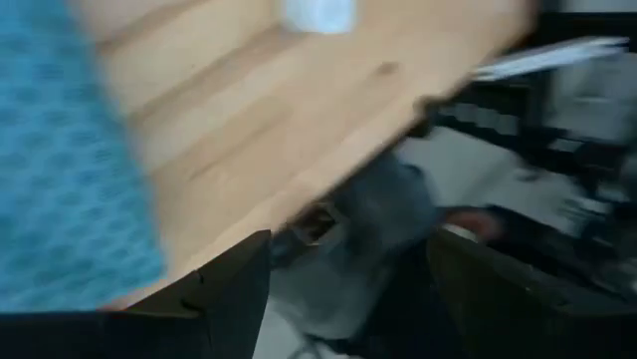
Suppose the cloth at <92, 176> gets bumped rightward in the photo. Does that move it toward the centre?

Yes

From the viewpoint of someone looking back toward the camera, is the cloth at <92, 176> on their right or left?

Right

